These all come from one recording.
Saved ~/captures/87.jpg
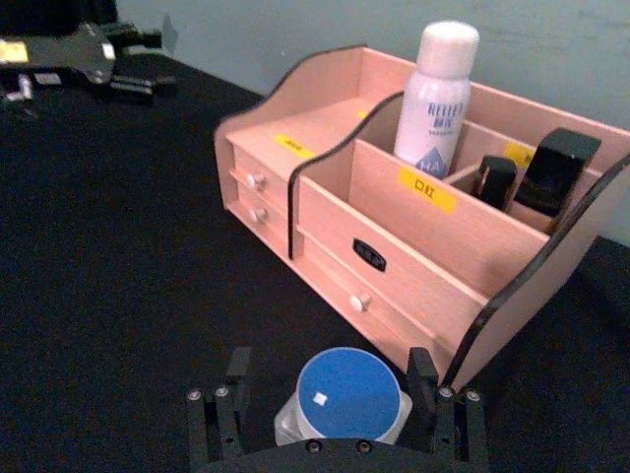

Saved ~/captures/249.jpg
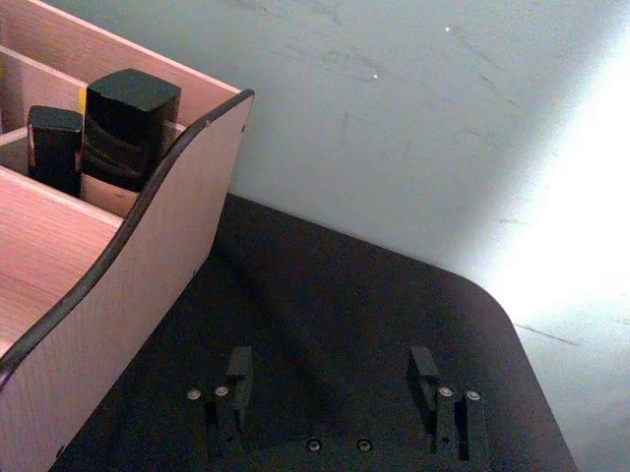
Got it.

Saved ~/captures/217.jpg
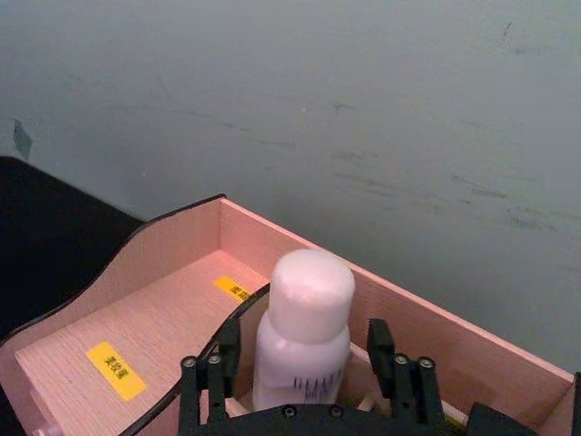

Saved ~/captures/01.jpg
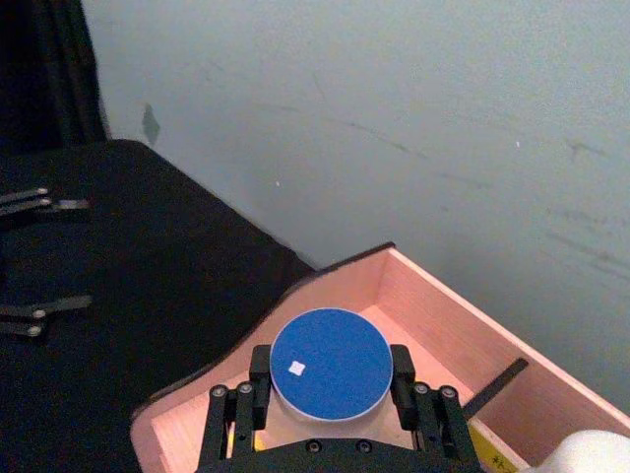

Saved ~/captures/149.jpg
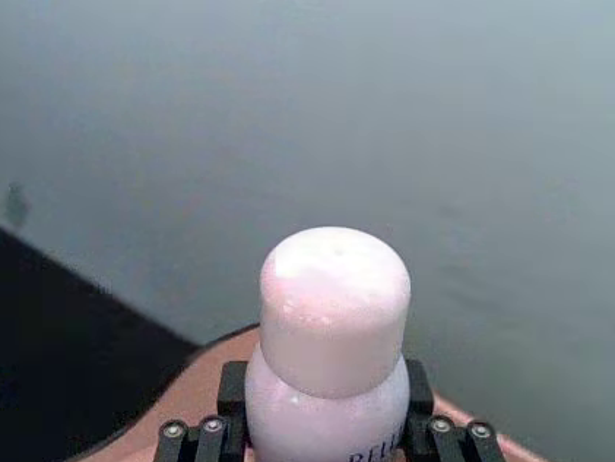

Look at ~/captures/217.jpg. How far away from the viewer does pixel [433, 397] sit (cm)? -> 12.2 cm
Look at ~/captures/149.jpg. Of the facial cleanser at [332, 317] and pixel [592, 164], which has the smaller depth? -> the facial cleanser at [332, 317]
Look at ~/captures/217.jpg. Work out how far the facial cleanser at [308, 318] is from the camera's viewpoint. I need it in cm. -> 14.3 cm
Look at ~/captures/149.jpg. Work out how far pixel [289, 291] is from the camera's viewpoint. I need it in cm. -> 12.2 cm
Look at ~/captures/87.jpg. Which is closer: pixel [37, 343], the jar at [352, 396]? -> the jar at [352, 396]
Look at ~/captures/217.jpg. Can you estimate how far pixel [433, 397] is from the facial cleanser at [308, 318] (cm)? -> 5.2 cm
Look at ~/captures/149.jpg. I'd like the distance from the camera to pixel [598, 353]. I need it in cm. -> 36.5 cm
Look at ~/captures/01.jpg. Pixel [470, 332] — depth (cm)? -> 23.3 cm
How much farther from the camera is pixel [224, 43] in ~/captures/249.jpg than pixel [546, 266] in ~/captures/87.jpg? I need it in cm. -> 9.6 cm
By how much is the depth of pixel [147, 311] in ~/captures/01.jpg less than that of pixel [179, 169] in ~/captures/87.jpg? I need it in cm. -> 8.4 cm
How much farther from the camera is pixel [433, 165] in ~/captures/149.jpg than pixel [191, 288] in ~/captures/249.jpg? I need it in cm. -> 12.6 cm
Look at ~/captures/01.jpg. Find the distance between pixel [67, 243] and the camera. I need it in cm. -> 45.8 cm
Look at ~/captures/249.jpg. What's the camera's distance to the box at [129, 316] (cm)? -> 18.7 cm
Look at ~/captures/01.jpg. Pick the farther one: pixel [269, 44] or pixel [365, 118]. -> pixel [269, 44]
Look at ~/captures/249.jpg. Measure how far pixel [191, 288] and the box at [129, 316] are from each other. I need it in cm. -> 8.8 cm
